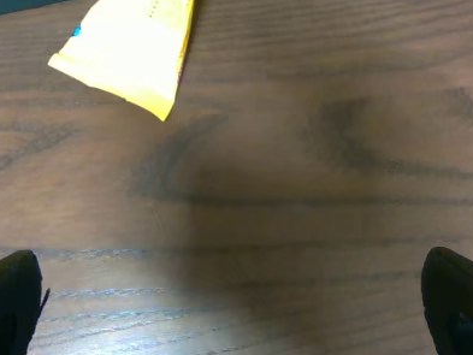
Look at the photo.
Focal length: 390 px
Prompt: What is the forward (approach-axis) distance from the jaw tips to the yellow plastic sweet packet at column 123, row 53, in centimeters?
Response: About 13.1 centimeters

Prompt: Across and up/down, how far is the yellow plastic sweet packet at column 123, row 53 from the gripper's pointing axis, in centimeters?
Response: 5.4 centimeters to the left, 2.6 centimeters up

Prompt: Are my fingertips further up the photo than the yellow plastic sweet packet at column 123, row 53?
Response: No

